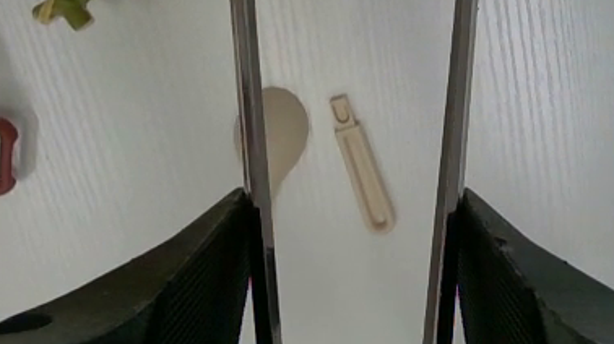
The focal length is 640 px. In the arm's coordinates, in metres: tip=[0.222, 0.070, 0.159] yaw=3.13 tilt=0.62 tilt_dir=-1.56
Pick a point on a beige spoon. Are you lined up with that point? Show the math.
Beige spoon: pixel (285, 111)
Where the gripper would land if it went straight down: (358, 68)
Gap right in the picture ≈ -0.035 m
Gap up in the picture ≈ -0.021 m
Picture right, in the arm's axes = (cos(yaw), sin(yaw)) = (cos(3.13), sin(3.13)) = (-1.000, 0.012)
Picture up, in the arm's axes = (-sin(yaw), cos(yaw)) = (-0.012, -1.000)
Move = gap right * picture right + gap up * picture up = -0.035 * (-1.000, 0.012) + (-0.021) * (-0.012, -1.000) = (0.035, 0.021) m
Goal = tip + move = (0.222, 0.070) + (0.035, 0.021) = (0.257, 0.091) m
Distance to move = sqrt(0.035^2 + 0.021^2) = 0.041 m
Lined up (within 0.02 m)? 0.041 >= 0.02, so no
